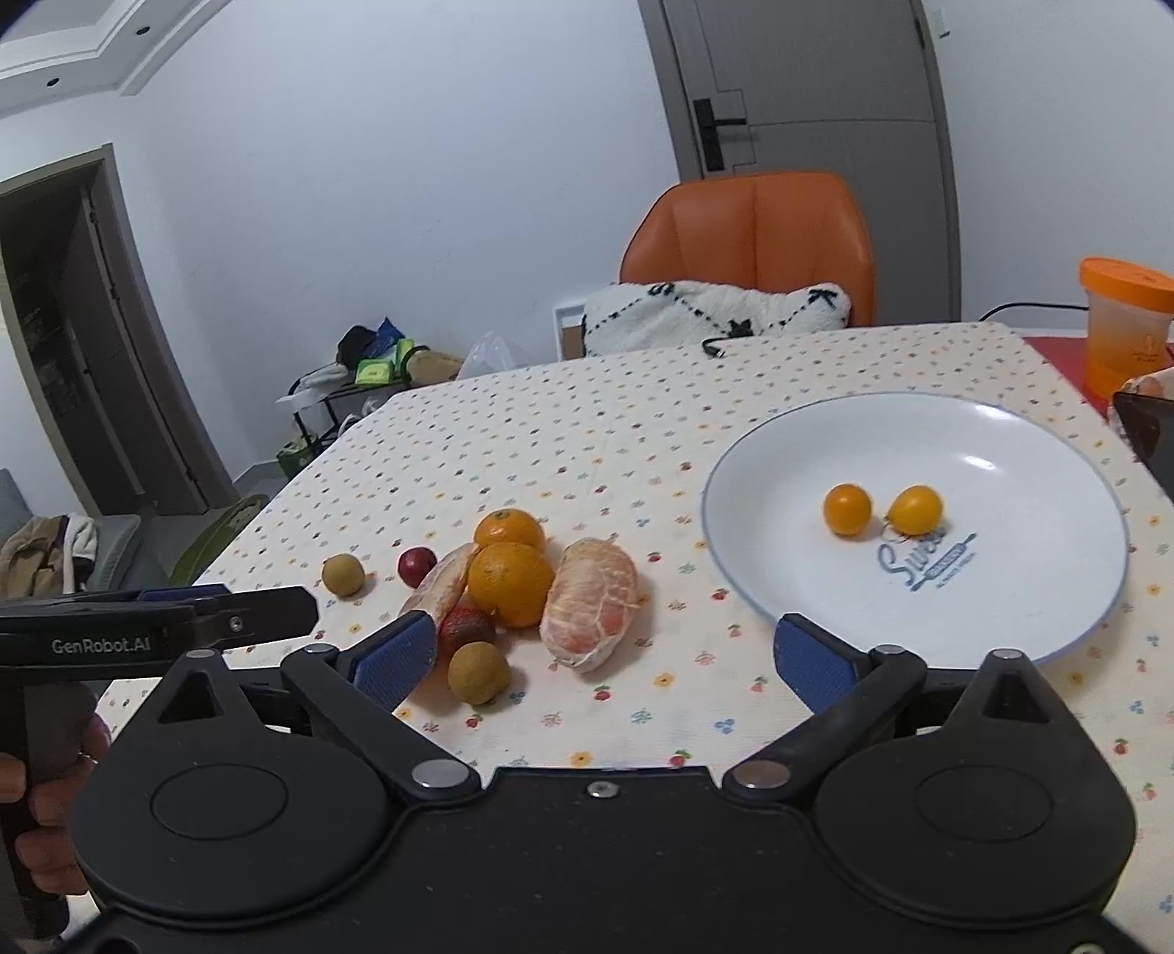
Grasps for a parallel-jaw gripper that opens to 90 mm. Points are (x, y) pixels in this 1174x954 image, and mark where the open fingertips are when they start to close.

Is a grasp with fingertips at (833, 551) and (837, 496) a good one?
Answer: Yes

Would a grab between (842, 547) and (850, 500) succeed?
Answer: Yes

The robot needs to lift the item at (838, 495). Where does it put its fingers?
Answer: [[812, 534], [878, 506]]

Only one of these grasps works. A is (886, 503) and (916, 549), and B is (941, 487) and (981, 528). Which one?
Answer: A

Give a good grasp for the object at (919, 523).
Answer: [[884, 493], [949, 552]]

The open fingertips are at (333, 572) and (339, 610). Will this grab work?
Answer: Yes

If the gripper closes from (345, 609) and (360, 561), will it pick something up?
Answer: Yes

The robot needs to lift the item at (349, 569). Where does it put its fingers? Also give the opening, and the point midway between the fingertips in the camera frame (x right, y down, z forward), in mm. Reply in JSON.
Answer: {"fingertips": [[313, 619], [383, 550]], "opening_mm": 68, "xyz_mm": [-158, 61, 312]}

